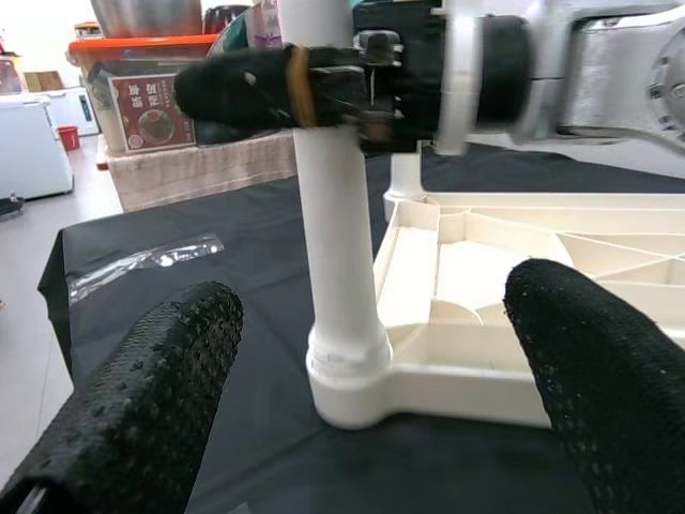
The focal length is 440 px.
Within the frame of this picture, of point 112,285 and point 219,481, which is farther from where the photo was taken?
point 112,285

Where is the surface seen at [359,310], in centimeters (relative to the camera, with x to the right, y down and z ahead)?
(0.7, 3.2, 24.5)

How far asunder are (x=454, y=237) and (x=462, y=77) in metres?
0.32

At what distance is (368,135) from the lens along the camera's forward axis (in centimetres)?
19.0

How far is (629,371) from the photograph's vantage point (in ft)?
0.21

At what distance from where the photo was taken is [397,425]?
0.26 m

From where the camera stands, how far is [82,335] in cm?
37.0

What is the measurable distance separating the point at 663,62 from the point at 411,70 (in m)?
0.09

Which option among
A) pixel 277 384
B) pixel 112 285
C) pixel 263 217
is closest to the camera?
pixel 277 384

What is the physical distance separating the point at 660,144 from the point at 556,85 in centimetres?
4.3

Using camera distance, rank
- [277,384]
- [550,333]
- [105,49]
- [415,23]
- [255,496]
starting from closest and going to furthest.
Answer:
[550,333], [415,23], [255,496], [277,384], [105,49]

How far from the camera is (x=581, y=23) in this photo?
6.27 inches

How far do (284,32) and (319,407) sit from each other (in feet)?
0.67

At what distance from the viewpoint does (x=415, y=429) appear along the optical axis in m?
0.26

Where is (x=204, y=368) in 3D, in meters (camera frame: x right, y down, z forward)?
(-0.026, 0.021, 0.079)

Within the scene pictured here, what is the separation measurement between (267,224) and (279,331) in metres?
0.25

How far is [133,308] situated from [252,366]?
0.516ft

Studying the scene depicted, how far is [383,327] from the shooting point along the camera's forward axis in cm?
26.6

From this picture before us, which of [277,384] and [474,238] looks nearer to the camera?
[277,384]

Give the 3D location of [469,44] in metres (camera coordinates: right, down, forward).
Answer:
(0.047, -0.079, 0.167)

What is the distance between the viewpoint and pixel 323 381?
0.839 ft

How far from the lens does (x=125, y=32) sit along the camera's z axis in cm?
108.3
